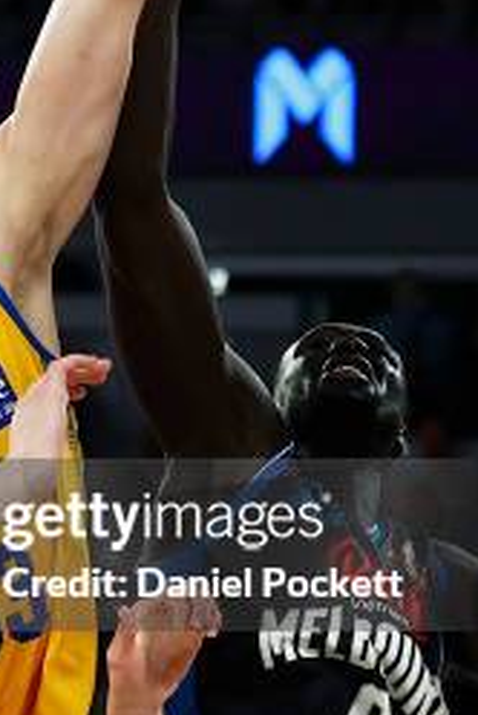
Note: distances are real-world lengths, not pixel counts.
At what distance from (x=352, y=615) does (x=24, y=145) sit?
3.22 ft

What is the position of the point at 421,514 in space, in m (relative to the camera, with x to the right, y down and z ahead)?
(0.31, 0.27, 9.02)

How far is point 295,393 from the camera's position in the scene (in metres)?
8.45

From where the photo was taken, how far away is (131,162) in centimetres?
830

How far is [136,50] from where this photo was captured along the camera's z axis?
27.3ft

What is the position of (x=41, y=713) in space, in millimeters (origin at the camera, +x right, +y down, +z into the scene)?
(-277, 499, 7484)

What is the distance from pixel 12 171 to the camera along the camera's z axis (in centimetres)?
789

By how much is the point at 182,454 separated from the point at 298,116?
1338 centimetres

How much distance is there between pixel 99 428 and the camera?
21013mm

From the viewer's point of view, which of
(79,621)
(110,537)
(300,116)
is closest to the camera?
(79,621)

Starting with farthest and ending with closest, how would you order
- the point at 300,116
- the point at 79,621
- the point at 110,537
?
1. the point at 300,116
2. the point at 110,537
3. the point at 79,621

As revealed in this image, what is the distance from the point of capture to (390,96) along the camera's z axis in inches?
854

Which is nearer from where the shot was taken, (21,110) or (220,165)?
(21,110)

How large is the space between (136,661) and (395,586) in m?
1.65

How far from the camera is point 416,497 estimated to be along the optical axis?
896 cm

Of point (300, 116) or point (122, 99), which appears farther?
point (300, 116)

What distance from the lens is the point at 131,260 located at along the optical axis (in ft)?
27.1

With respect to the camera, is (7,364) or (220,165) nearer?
(7,364)

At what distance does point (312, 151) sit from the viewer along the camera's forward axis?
21.7 metres

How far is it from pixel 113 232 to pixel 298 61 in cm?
1354

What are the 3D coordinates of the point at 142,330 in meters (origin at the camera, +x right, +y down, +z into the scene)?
(-0.15, -0.04, 8.28)

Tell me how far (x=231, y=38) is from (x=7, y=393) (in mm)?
14653

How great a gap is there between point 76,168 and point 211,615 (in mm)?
1159
